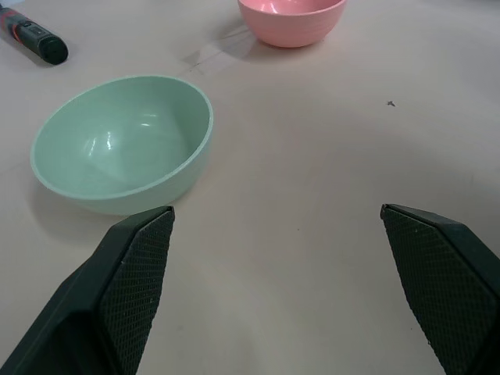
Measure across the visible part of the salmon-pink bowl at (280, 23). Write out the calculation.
Real size ≈ 10.4 cm
Edges: (246, 23), (336, 23)
Apparent size = 336 − 246 = 90 px
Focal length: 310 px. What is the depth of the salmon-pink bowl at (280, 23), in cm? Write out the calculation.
Distance = focal length × real size ÷ apparent size = 310 × 10.4 ÷ 90 = 35.8 cm
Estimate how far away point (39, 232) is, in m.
0.24
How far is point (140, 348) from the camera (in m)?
0.07
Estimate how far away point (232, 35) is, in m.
0.42
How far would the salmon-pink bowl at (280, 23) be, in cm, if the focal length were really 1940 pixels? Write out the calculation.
Distance = focal length × real size ÷ apparent size = 1940 × 10.4 ÷ 90 = 224.2 cm
